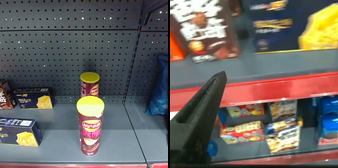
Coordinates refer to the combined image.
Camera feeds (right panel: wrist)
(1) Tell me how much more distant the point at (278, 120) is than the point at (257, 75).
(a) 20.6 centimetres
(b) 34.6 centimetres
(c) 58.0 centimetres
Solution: (a) 20.6 centimetres
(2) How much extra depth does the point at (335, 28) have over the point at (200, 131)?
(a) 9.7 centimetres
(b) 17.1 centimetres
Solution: (b) 17.1 centimetres
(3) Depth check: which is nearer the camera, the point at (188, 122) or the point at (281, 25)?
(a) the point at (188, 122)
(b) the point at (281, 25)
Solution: (a) the point at (188, 122)
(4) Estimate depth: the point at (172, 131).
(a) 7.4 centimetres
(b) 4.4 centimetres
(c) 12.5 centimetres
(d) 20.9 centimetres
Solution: (a) 7.4 centimetres
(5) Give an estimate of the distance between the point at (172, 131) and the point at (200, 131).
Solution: 1.3 centimetres
